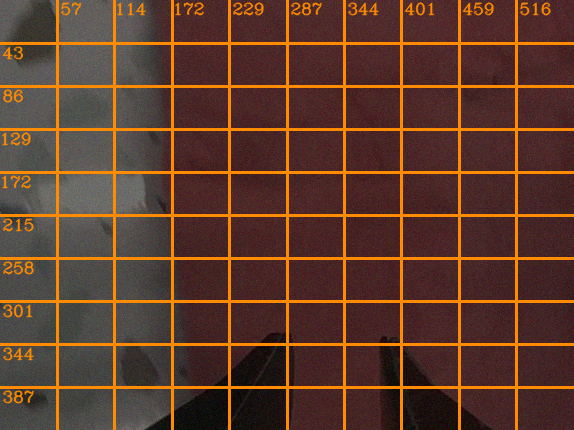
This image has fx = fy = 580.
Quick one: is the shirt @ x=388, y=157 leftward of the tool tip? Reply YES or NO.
NO
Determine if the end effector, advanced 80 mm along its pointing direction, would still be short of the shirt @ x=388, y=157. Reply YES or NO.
YES
